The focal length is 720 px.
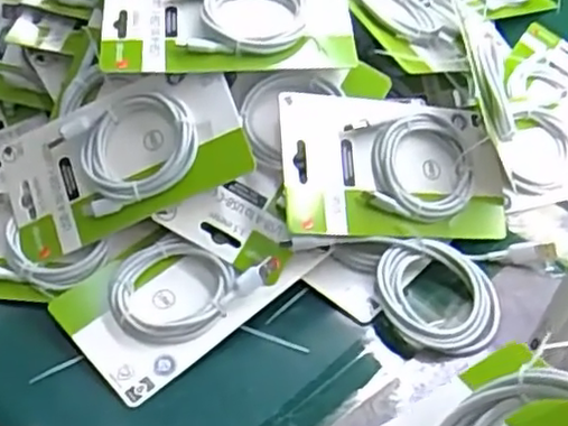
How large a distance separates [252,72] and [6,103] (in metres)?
0.226

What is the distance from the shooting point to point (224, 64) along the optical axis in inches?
20.00

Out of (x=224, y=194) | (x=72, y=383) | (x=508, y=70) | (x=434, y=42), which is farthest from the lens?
(x=508, y=70)

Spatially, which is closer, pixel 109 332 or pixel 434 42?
pixel 109 332

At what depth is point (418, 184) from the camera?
532mm

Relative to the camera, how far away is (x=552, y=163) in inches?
23.15

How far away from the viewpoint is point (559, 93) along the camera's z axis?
62.4 centimetres

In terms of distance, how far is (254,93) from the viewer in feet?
1.693

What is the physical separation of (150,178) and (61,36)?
18.1 cm

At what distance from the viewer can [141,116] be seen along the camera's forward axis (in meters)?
0.512

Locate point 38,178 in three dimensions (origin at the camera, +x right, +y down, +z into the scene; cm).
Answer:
(-18.0, -2.5, 53.0)

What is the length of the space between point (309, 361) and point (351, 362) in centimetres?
2.7

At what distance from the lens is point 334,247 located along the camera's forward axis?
0.508 m

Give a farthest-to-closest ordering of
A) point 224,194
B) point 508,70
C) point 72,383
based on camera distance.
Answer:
point 508,70 > point 224,194 > point 72,383

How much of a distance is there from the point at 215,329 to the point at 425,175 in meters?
0.190

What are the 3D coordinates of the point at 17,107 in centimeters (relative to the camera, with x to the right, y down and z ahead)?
(-22.1, -8.8, 60.1)

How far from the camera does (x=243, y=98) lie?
20.30 inches

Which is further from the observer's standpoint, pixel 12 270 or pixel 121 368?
pixel 12 270

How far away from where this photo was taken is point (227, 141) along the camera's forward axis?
500mm

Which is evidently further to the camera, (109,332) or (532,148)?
(532,148)

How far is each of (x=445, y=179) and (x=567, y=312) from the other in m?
0.144

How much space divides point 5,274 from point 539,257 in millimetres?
378

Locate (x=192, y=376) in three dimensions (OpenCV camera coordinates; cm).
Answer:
(-5.8, 10.4, 45.8)
